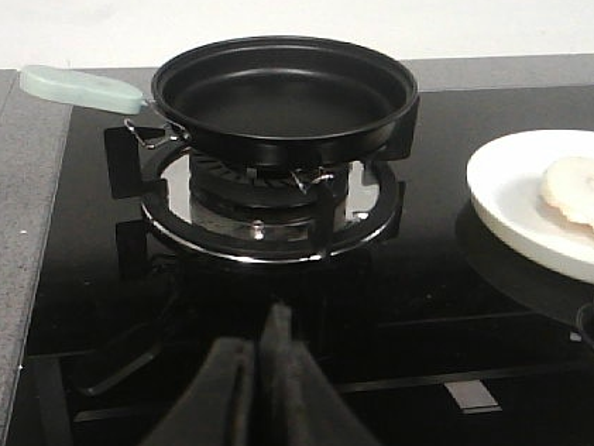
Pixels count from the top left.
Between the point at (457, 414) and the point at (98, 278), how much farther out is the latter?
0.072 m.

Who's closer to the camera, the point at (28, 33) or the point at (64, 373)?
The point at (64, 373).

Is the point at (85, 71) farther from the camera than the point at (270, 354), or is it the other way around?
The point at (85, 71).

